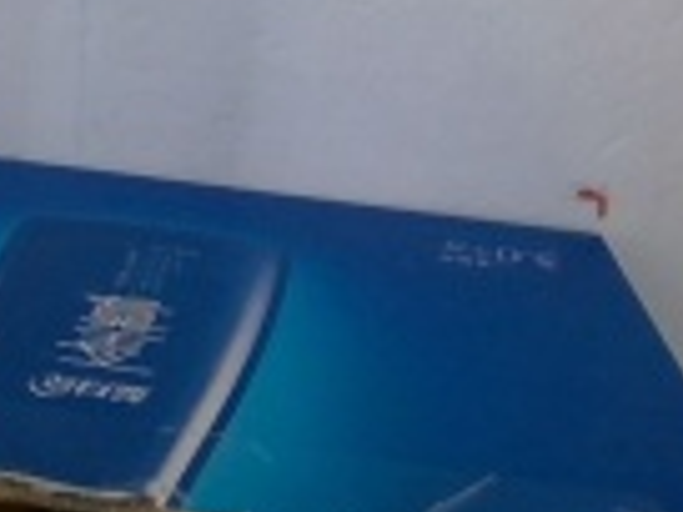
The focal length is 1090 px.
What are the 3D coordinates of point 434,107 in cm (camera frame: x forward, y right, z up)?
(30.7, 2.5, 4.2)

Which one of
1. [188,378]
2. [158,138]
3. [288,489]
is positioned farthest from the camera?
[158,138]

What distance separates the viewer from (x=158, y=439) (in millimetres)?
183

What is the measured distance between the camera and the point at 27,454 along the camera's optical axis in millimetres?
173

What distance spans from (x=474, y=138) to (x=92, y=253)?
0.383 ft

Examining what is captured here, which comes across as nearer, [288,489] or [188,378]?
[288,489]

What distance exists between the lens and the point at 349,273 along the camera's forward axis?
26.5 centimetres

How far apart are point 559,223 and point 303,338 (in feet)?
0.39

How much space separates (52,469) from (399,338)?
88mm

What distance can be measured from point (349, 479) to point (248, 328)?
0.06 metres

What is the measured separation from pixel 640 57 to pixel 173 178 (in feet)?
0.44

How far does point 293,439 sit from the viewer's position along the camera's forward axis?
190 millimetres

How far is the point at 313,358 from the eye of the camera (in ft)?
0.72

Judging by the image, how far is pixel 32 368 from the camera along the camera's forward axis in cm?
19.8

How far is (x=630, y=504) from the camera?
0.19m

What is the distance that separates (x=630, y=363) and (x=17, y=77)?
181 mm

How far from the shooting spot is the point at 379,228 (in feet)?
0.98

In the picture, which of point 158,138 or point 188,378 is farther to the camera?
point 158,138

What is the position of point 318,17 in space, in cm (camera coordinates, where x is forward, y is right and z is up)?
(29.7, -0.7, 6.5)

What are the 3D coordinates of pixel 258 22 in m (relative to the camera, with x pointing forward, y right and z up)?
(0.297, -0.023, 0.064)

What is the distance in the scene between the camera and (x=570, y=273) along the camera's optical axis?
0.943ft

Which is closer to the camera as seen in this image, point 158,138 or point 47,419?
point 47,419

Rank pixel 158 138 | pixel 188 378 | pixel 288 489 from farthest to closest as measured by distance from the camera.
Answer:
pixel 158 138 → pixel 188 378 → pixel 288 489
